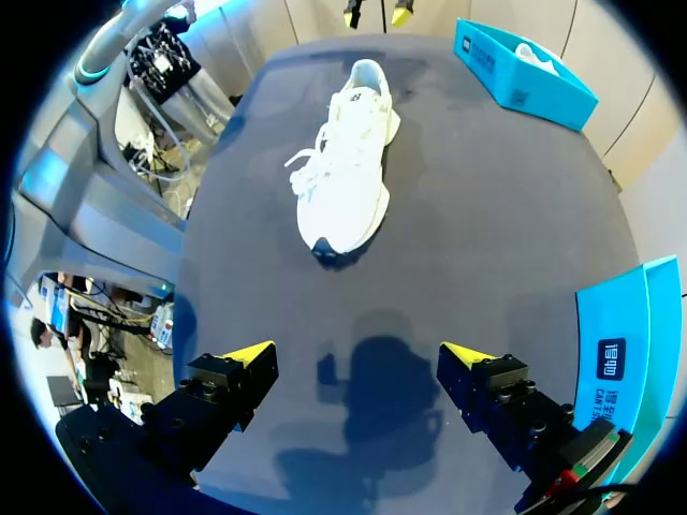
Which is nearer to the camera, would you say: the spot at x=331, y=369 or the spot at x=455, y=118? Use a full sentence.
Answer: Of the spot at x=331, y=369 and the spot at x=455, y=118, nearest the camera position is the spot at x=331, y=369.
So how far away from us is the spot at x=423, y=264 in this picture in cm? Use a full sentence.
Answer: Relative to the camera, the spot at x=423, y=264 sits at a depth of 26.1 cm.
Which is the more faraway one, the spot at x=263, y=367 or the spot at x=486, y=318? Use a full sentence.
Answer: In this photo, of the spot at x=263, y=367 and the spot at x=486, y=318, the more distant one is the spot at x=486, y=318.
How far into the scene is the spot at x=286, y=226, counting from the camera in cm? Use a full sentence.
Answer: The estimated depth of the spot at x=286, y=226 from the camera is 29.6 cm.
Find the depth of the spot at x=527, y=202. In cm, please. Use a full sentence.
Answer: Seen from the camera, the spot at x=527, y=202 lies at a depth of 26.8 cm.
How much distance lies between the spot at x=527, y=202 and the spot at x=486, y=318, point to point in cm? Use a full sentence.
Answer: From the spot at x=527, y=202 to the spot at x=486, y=318 it is 19.6 cm.
